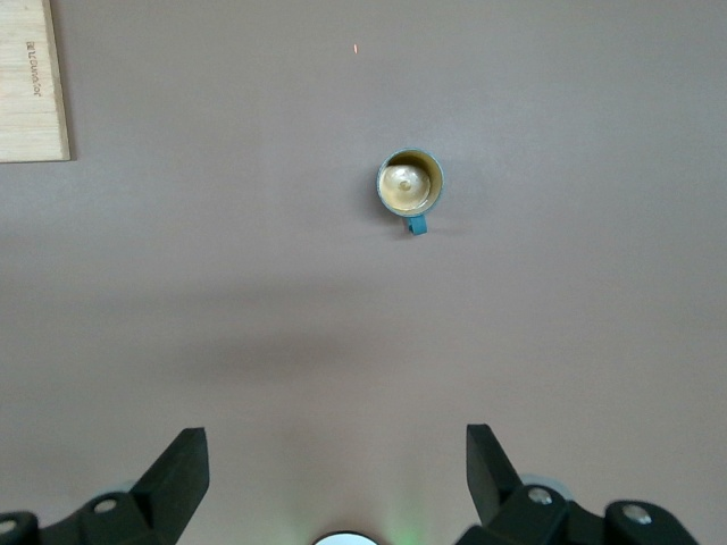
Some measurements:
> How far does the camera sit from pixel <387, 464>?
69.7 cm
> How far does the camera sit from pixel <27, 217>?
64.7 cm
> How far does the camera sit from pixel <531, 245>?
63.6 cm
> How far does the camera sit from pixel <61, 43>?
60.8 cm
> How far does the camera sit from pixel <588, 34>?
58.9 cm
